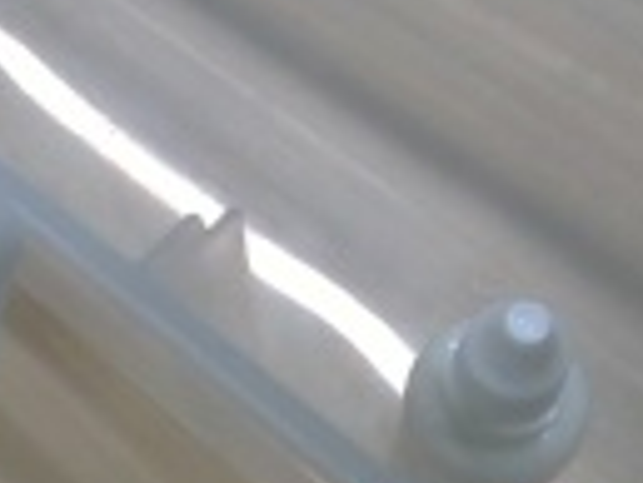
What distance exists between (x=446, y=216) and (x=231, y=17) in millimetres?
79

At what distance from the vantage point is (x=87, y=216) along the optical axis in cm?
26.0

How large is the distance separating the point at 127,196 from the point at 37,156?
0.026 meters

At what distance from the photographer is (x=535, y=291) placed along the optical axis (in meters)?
0.251

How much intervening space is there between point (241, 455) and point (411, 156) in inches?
3.29

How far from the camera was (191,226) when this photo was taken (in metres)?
0.258

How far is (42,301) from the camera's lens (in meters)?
0.250

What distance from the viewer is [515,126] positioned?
0.884 ft

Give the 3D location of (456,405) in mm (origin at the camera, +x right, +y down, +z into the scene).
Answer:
(21, 26, 173)

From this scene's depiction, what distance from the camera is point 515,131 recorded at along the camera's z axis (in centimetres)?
26.9

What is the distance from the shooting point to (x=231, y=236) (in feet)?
0.842

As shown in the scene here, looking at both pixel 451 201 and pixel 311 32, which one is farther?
pixel 311 32

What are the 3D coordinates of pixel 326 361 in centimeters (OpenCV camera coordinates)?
(0.1, 2.7, 24.3)

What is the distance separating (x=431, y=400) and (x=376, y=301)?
0.070 metres

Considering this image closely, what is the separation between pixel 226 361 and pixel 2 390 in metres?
0.052

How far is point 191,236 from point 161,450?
0.052 m

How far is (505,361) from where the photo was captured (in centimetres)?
15.7

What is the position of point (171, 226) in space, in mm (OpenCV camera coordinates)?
(-36, -3, 258)

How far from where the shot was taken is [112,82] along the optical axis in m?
0.276

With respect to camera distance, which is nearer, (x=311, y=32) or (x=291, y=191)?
(x=291, y=191)
